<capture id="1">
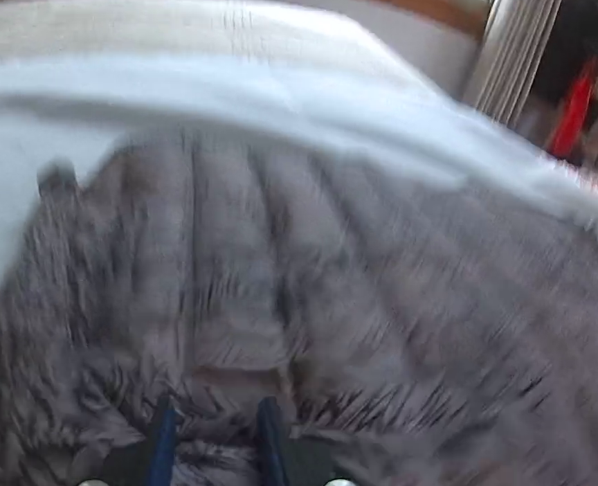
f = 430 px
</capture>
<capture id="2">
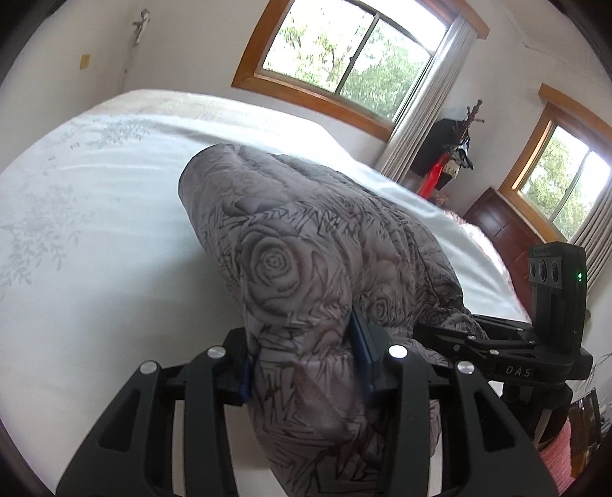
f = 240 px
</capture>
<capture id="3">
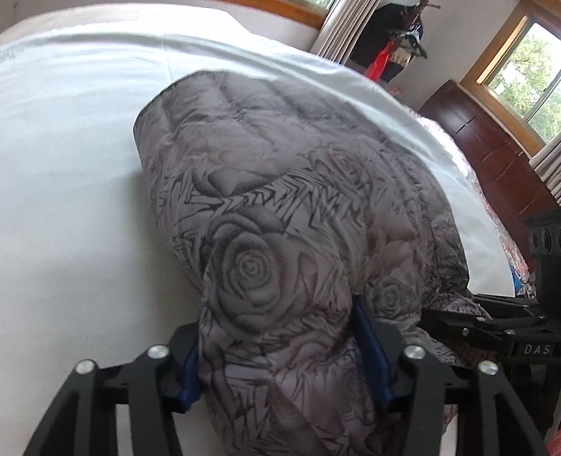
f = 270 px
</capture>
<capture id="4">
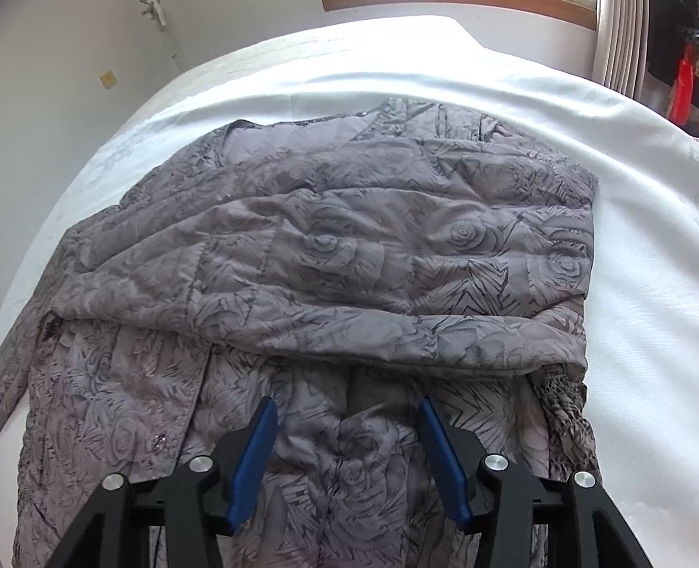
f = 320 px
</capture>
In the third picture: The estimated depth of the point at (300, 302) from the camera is 3.2 in.
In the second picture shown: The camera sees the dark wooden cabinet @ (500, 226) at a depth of 73.0 in.
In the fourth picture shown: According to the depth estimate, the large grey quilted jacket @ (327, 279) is 5.9 in from the camera.
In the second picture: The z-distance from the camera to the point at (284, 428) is 2.6 in.
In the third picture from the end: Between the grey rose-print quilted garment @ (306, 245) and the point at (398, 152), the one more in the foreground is the grey rose-print quilted garment @ (306, 245).
